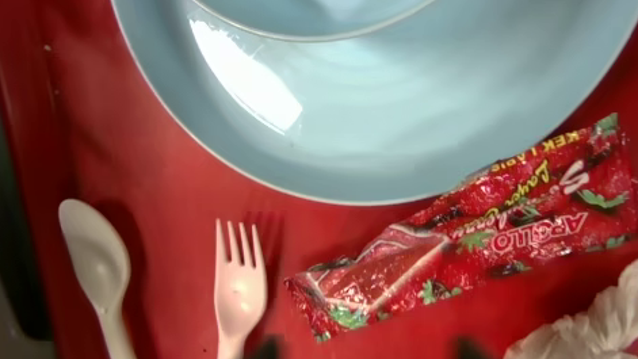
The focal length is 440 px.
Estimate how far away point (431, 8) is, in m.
0.157
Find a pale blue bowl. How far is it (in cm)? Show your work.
Location: (358, 121)
Edges: (146, 77), (600, 77)
Apparent size = 600 − 146 = 454 px
Actual size ≈ 15.9 cm
Distance from the camera = focal length × actual size ÷ apparent size = 440 × 15.9 ÷ 454 = 15.4 cm
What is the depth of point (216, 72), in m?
0.177
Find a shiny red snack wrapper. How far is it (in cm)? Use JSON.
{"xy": [543, 207], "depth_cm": 15.5}
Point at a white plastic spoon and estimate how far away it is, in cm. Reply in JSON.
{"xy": [95, 244], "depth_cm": 20.1}
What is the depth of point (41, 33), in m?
0.194
